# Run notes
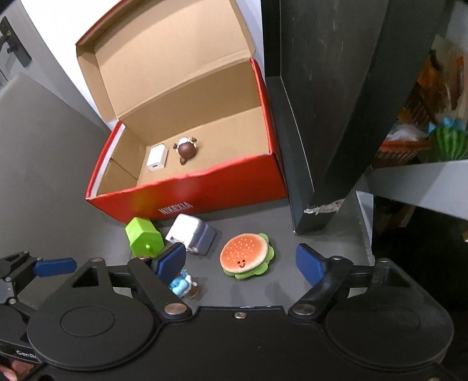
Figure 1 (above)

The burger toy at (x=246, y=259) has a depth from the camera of 24 cm.
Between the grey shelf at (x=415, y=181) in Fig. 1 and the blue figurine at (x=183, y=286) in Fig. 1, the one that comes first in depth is the grey shelf.
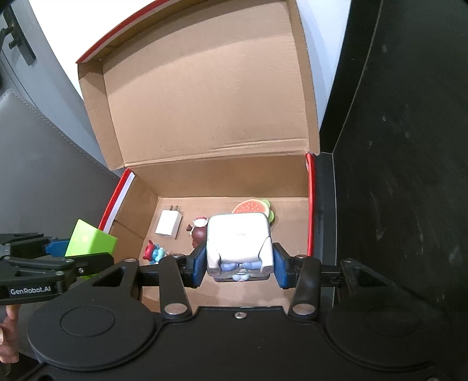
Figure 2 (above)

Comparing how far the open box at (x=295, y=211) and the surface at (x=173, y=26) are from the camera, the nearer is the surface at (x=173, y=26).
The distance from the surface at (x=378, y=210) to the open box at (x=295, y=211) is 16 cm.
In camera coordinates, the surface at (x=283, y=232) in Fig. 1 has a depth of 27 cm.
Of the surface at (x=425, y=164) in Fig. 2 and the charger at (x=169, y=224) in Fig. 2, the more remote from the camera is the charger at (x=169, y=224) in Fig. 2.
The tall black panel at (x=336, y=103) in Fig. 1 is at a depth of 18 cm.
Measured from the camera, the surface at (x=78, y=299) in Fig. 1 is 5 cm away.
